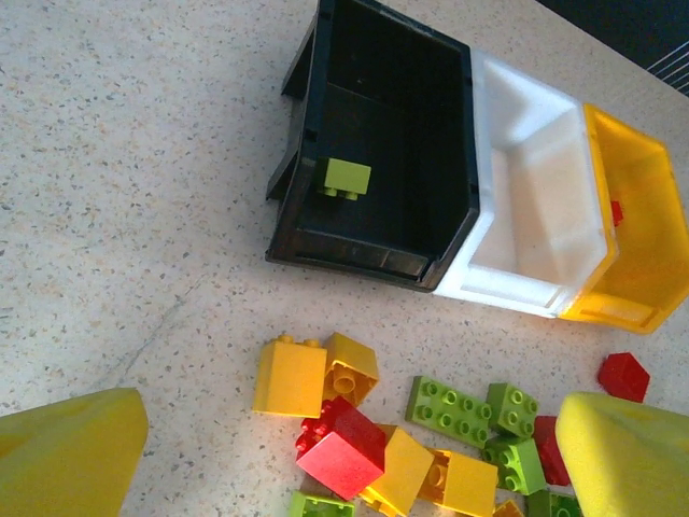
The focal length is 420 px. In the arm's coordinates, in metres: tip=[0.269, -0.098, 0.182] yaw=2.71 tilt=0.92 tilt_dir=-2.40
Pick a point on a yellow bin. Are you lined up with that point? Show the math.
Yellow bin: pixel (635, 248)
Where the gripper would land, going straight down: (214, 411)
Error right in the image ≈ 0.372 m
Error up in the image ≈ 0.151 m
Image right, in the arm's axes = (cos(yaw), sin(yaw)) = (cos(2.71), sin(2.71)) = (-0.908, 0.418)
Image up, in the arm's axes = (-sin(yaw), cos(yaw)) = (-0.418, -0.908)
Move = error right × image right + error up × image up = 0.372 × (-0.908, 0.418) + 0.151 × (-0.418, -0.908) = (-0.401, 0.018) m
Goal = tip + move = (0.269, -0.098) + (-0.401, 0.018) = (-0.132, -0.080) m
Length of the move = √((-0.401)² + 0.018²) = 0.401 m
Lined up (within 0.02 m)? 0.401 ≥ 0.02, so no
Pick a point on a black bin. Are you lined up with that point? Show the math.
Black bin: pixel (355, 262)
Where the gripper would land, going straight down: (214, 411)
Error right in the image ≈ 0.072 m
Error up in the image ≈ 0.090 m
Image right, in the arm's axes = (cos(yaw), sin(yaw)) = (cos(2.71), sin(2.71)) = (-0.908, 0.418)
Image up, in the arm's axes = (-sin(yaw), cos(yaw)) = (-0.418, -0.908)
Move = error right × image right + error up × image up = 0.072 × (-0.908, 0.418) + 0.090 × (-0.418, -0.908) = (-0.103, -0.052) m
Goal = tip + move = (0.269, -0.098) + (-0.103, -0.052) = (0.166, -0.150) m
Length of the move = √((-0.103)² + (-0.052)²) = 0.115 m
Lined up (within 0.02 m)? 0.115 ≥ 0.02, so no
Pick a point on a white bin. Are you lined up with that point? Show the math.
White bin: pixel (528, 206)
Where the gripper would land, going straight down: (214, 411)
Error right in the image ≈ 0.250 m
Error up in the image ≈ 0.176 m
Image right, in the arm's axes = (cos(yaw), sin(yaw)) = (cos(2.71), sin(2.71)) = (-0.908, 0.418)
Image up, in the arm's axes = (-sin(yaw), cos(yaw)) = (-0.418, -0.908)
Move = error right × image right + error up × image up = 0.250 × (-0.908, 0.418) + 0.176 × (-0.418, -0.908) = (-0.301, -0.055) m
Goal = tip + move = (0.269, -0.098) + (-0.301, -0.055) = (-0.032, -0.153) m
Length of the move = √((-0.301)² + (-0.055)²) = 0.306 m
Lined up (within 0.02 m)? 0.306 ≥ 0.02, so no
